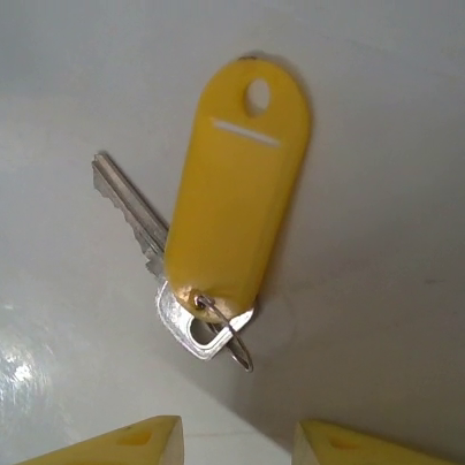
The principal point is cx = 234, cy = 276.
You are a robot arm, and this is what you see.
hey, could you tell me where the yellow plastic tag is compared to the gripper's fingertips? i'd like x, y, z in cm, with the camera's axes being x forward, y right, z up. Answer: -2.0, 0.0, 5.3
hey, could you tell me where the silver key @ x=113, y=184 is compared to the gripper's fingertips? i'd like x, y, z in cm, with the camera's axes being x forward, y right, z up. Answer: 0.8, -2.9, 5.4
